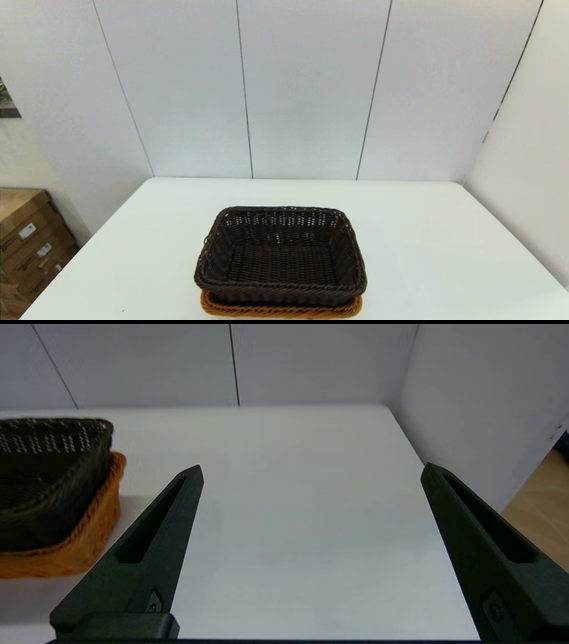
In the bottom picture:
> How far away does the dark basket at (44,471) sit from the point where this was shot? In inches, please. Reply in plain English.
Looking through the camera, the dark basket at (44,471) is about 17.0 inches away.
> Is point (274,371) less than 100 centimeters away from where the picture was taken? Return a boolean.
true
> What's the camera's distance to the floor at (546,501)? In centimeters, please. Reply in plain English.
From where the picture was taken, the floor at (546,501) is about 136.9 centimeters away.
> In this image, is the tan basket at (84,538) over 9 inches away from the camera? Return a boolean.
true
